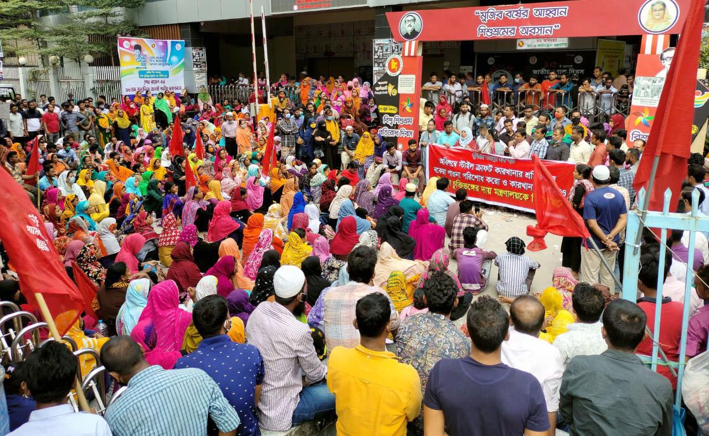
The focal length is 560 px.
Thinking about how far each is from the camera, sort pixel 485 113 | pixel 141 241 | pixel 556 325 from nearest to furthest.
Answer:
pixel 556 325 < pixel 141 241 < pixel 485 113

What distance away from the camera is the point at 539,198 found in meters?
5.70

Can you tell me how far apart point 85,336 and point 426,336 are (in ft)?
9.95

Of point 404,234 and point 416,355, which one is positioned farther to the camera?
point 404,234

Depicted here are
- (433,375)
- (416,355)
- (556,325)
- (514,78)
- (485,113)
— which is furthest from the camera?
(514,78)

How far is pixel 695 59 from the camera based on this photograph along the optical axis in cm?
309

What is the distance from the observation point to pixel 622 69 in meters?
15.1

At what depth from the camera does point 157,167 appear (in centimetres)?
1250

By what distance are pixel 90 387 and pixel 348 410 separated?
2288 millimetres

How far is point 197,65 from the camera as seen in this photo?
23.5 m

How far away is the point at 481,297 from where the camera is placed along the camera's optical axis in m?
3.03

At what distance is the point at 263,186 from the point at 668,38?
24.1 feet

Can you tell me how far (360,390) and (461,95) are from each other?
45.8 ft

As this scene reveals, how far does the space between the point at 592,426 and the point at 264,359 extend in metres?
1.96

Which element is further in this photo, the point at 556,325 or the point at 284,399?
the point at 556,325

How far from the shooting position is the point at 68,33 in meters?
23.8

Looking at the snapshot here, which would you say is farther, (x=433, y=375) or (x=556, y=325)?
(x=556, y=325)

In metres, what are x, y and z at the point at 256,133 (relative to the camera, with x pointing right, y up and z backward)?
(-2.85, 2.47, -16.41)

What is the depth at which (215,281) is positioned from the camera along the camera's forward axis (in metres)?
5.41

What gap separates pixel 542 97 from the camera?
14.6 metres

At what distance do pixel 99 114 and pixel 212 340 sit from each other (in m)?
16.8

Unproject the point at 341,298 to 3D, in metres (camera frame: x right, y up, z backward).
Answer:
(-0.09, -0.57, -3.97)

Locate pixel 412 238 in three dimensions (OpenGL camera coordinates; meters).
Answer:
(0.75, -0.27, -7.33)
